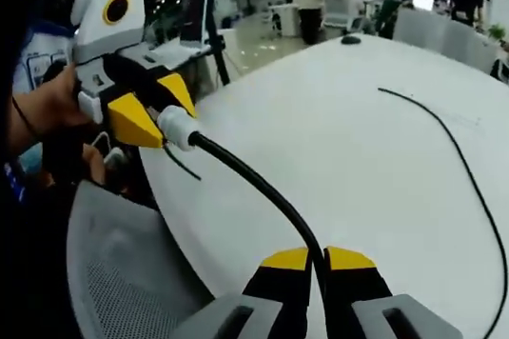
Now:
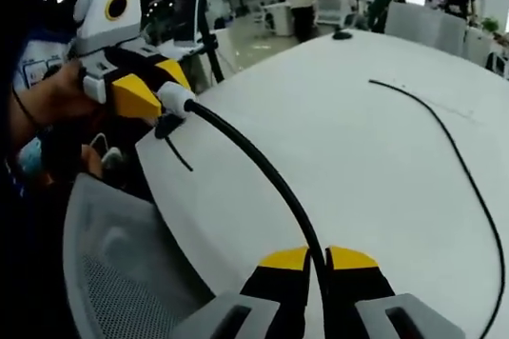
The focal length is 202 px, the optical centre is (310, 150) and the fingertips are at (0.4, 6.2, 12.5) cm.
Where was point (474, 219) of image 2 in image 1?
[477, 225]
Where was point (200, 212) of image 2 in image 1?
[205, 223]
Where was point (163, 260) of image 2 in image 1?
[165, 263]
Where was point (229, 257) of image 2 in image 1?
[228, 265]
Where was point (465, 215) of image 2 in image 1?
[469, 223]
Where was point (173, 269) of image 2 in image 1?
[175, 272]
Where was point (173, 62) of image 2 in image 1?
[177, 75]
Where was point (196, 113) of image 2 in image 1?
[200, 146]
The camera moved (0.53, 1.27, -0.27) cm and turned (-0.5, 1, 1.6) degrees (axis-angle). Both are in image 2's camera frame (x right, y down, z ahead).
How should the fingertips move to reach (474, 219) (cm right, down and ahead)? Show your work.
Same point in image 1: (477, 225)
Lens distortion: too large to triangulate
Depth by eye: about 21.9 cm
Right of the camera: about 25.0 cm
Down from the camera: about 10.6 cm
From the fingertips = (right, down, depth) - fingertips = (25.0, 10.6, 21.9) - (0.4, 6.2, 12.5) = (24.6, 4.4, 9.4) cm
Would the fingertips close on that exact spot? no
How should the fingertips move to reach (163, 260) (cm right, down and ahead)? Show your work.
Same point in image 1: (165, 263)
Lens distortion: too large to triangulate
Depth by eye: about 20.1 cm
Right of the camera: about -21.5 cm
Down from the camera: about 16.0 cm
From the fingertips = (right, down, depth) - fingertips = (-21.5, 16.0, 20.1) - (0.4, 6.2, 12.5) = (-21.9, 9.8, 7.6) cm
Would the fingertips close on that exact spot? no
